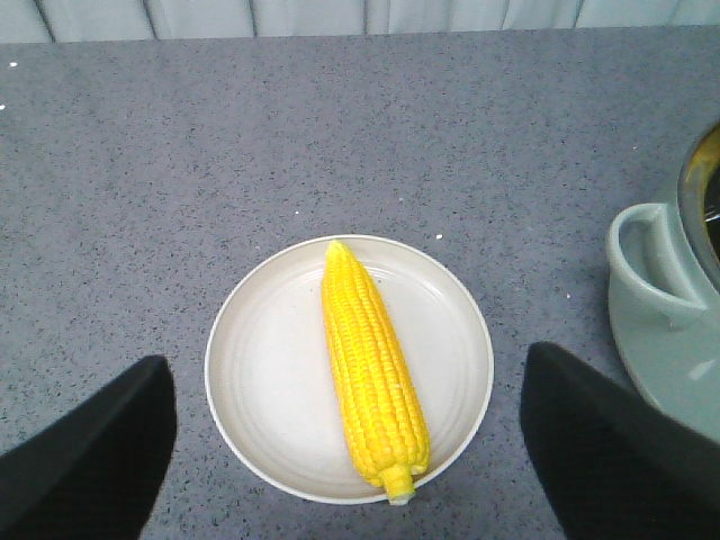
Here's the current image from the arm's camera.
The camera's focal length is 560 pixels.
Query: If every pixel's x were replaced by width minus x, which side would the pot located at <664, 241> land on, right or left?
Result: left
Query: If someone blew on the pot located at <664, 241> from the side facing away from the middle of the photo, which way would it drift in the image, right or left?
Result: left
